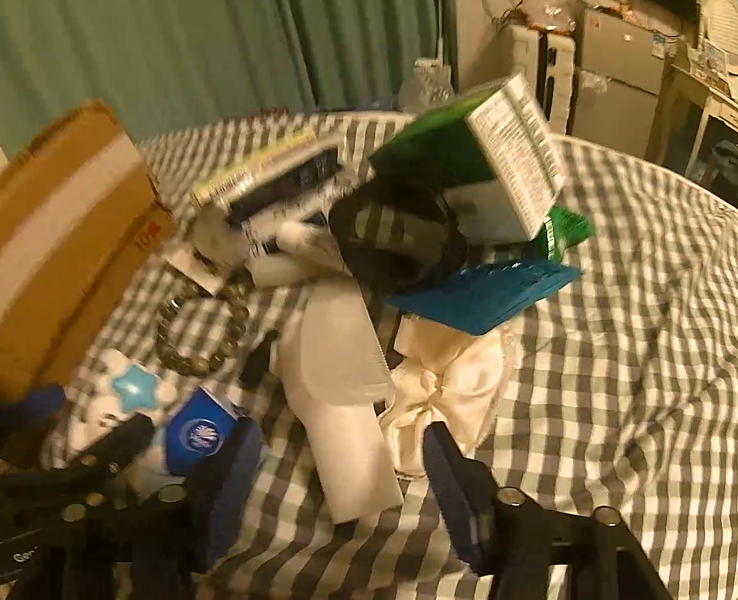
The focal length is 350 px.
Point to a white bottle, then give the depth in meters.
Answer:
(342, 402), 0.151 meters

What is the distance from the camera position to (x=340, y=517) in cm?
13.0

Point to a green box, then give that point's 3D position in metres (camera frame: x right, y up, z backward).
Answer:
(479, 162), at (0.054, 0.067, -0.157)

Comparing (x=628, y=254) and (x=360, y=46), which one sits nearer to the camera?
(x=628, y=254)

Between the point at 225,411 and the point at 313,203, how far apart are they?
15.4cm

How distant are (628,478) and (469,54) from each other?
191.2 cm

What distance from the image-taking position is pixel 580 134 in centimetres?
121.9

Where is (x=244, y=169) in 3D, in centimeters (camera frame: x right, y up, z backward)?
(-8.8, 9.7, -23.4)

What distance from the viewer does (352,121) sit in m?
0.35

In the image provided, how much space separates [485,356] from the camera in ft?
0.49

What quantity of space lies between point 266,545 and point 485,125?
22.5cm

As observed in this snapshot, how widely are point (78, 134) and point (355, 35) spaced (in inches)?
75.00

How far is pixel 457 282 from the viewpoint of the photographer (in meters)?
0.18

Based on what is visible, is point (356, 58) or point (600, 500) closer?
point (600, 500)

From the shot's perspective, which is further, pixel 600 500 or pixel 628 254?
pixel 628 254

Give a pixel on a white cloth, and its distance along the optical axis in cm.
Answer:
[450, 391], 14.8 cm

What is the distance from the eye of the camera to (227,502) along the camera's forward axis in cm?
7.3

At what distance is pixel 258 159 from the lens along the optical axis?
236 mm

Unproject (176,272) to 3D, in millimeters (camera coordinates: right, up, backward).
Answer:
(-160, 26, -265)

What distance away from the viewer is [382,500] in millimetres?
132

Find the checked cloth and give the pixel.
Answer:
(656, 351)
